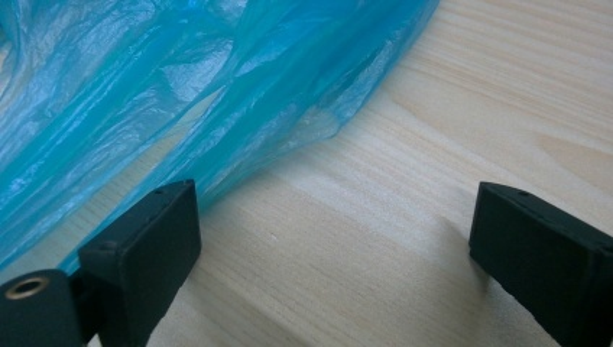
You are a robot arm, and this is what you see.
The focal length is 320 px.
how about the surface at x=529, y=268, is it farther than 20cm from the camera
No
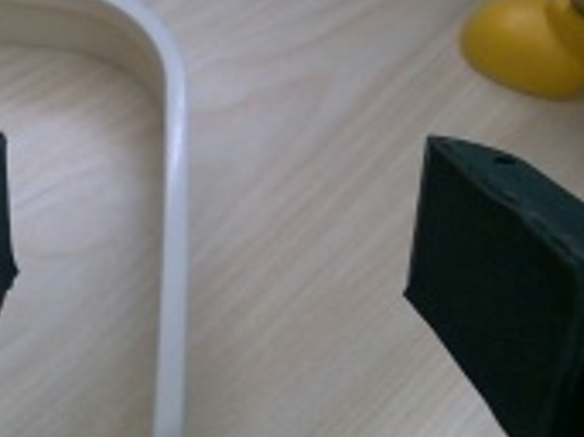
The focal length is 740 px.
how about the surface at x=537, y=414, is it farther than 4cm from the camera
Yes
